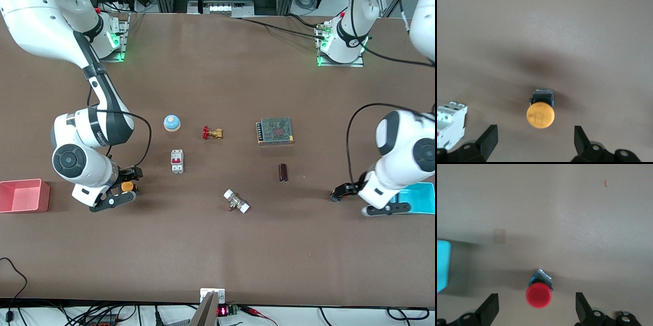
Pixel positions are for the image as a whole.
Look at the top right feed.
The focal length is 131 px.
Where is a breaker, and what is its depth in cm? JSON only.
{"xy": [448, 124], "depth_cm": 22.2}
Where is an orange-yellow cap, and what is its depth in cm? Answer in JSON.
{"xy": [541, 115], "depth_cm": 18.0}
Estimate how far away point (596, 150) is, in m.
0.100
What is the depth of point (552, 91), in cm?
25.1
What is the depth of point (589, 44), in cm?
22.9
